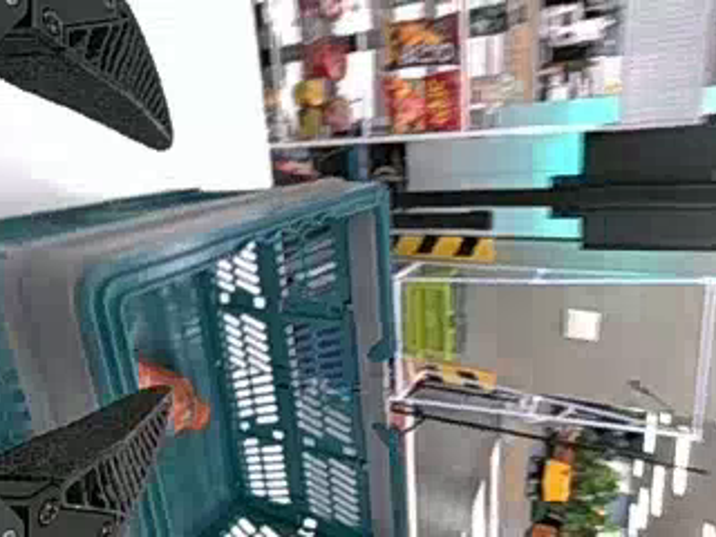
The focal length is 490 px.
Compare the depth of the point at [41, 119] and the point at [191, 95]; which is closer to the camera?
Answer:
The point at [41, 119] is closer to the camera.
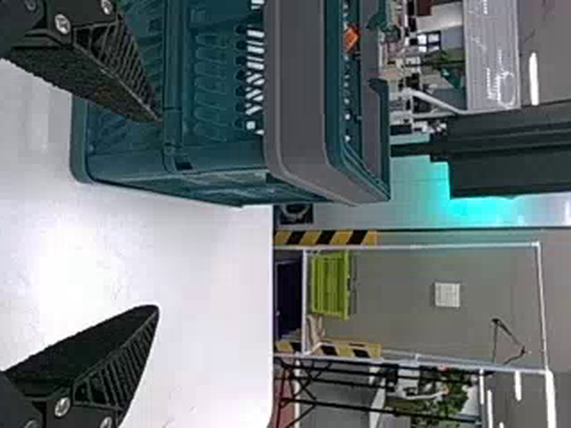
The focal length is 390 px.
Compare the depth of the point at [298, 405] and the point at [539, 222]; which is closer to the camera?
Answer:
The point at [539, 222] is closer to the camera.
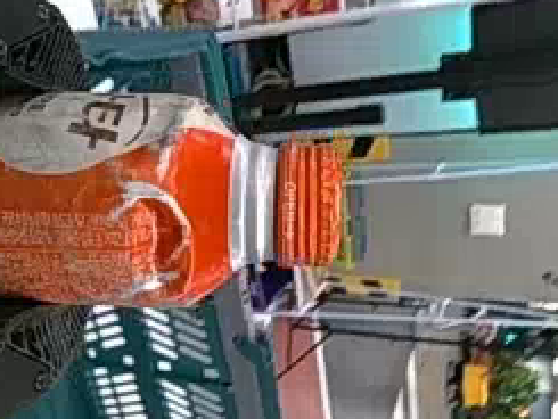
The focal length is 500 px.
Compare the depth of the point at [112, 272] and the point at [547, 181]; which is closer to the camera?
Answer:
The point at [112, 272] is closer to the camera.
